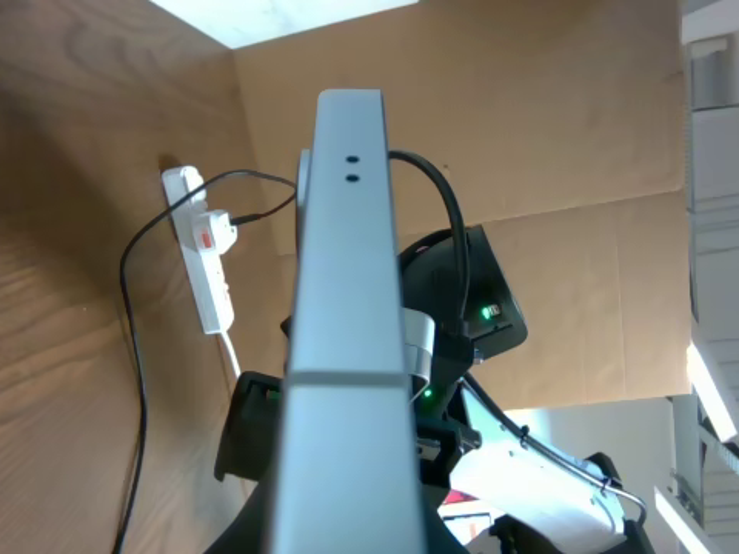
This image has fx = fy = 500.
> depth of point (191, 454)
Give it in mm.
530 millimetres
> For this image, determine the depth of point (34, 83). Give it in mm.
370 millimetres
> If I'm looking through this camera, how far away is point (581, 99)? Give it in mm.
920 millimetres
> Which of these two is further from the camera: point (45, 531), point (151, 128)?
Point (151, 128)
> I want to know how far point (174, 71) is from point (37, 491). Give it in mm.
537 millimetres
